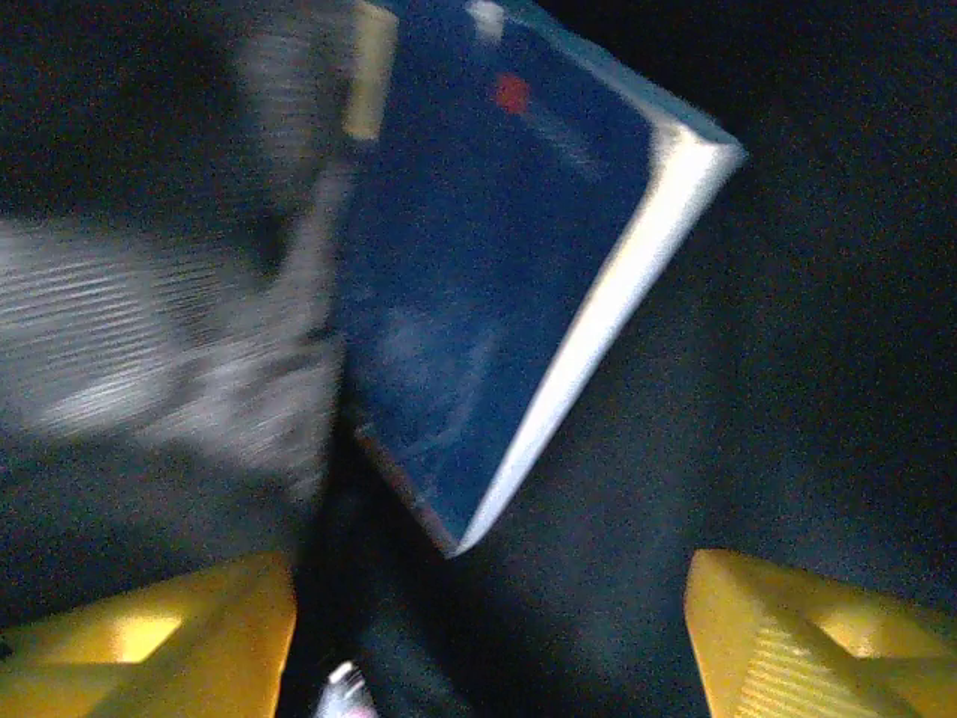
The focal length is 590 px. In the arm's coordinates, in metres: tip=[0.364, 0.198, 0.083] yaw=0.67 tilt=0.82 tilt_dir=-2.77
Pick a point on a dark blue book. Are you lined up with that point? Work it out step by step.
Dark blue book: pixel (494, 284)
Spot straight below the gripper: (718, 445)
Offset right in the picture ≈ -0.033 m
Offset up in the picture ≈ 0.042 m
Picture right, in the arm's axes = (cos(yaw), sin(yaw)) = (cos(0.67), sin(0.67)) = (0.784, 0.621)
Picture up, in the arm's axes = (-sin(yaw), cos(yaw)) = (-0.621, 0.784)
Move = offset right × picture right + offset up × picture up = -0.033 × (0.784, 0.621) + 0.042 × (-0.621, 0.784) = (-0.052, 0.012) m
Goal = tip + move = (0.364, 0.198) + (-0.052, 0.012) = (0.312, 0.210) m
Length of the move = √((-0.052)² + 0.012²) = 0.053 m
Lined up (within 0.02 m)? 0.053 ≥ 0.02, so no
